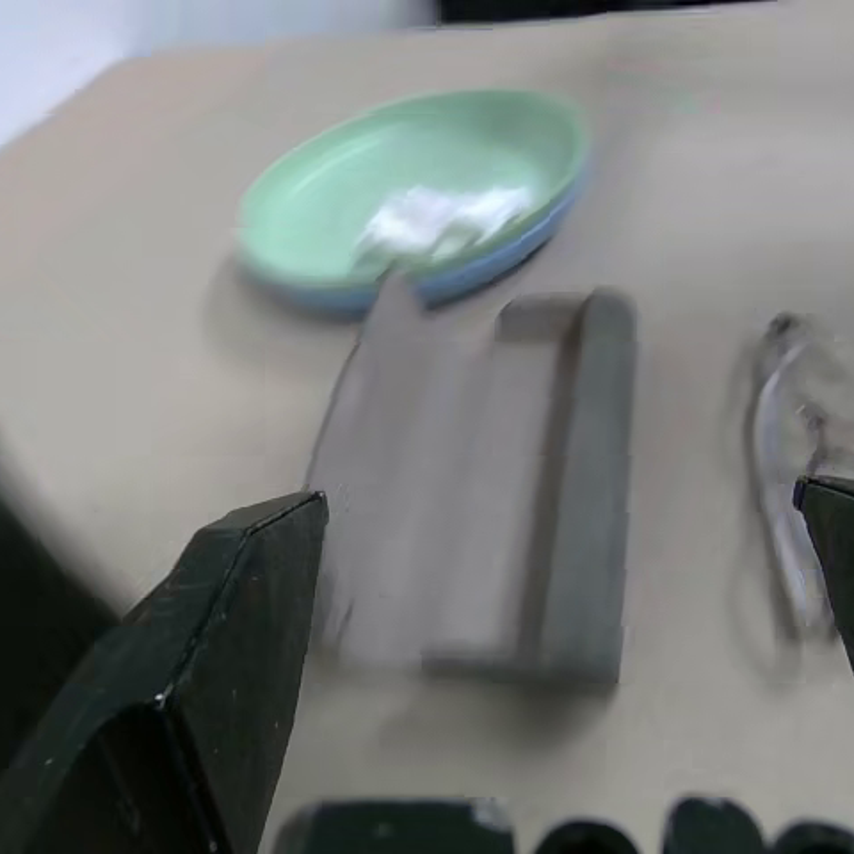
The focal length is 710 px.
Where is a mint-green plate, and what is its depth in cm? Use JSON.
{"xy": [479, 141], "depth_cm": 42.3}
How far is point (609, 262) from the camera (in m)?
0.322
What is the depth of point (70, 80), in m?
0.678
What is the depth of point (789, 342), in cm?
26.8
